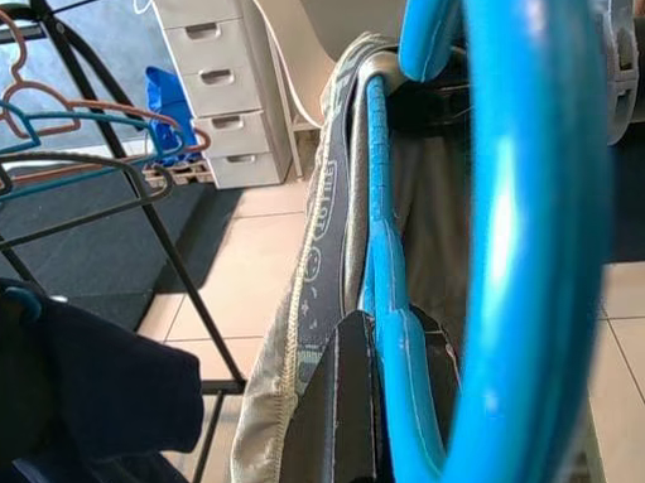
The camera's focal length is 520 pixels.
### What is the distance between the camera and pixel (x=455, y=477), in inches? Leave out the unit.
2.2

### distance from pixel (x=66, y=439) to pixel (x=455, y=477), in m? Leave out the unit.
0.434

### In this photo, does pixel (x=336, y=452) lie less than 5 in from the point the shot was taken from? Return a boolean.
True

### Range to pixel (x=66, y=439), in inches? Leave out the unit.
16.1

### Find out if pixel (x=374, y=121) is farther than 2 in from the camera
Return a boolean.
True

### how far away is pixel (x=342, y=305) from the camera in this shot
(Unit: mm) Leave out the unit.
131

